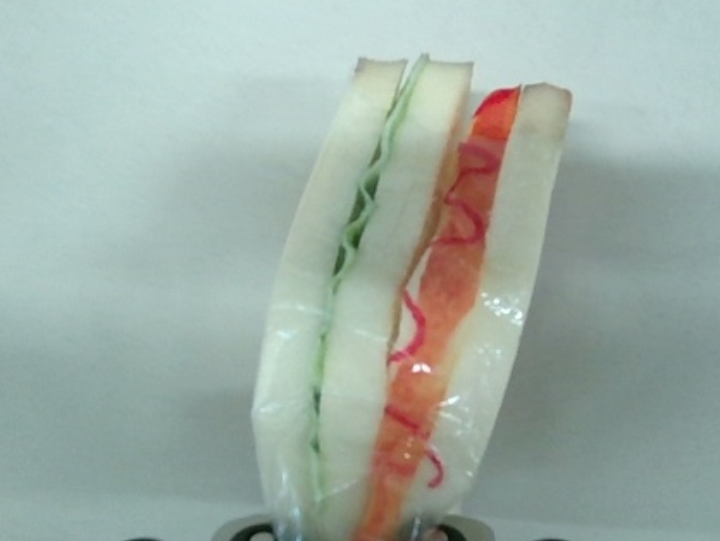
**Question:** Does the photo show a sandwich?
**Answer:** Yes.

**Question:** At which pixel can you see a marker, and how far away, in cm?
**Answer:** I don't see the marker anywhere in the frame.

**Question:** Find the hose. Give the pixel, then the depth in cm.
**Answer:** I don't see any hose in this image.

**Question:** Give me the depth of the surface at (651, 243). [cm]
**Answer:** 19.6cm.

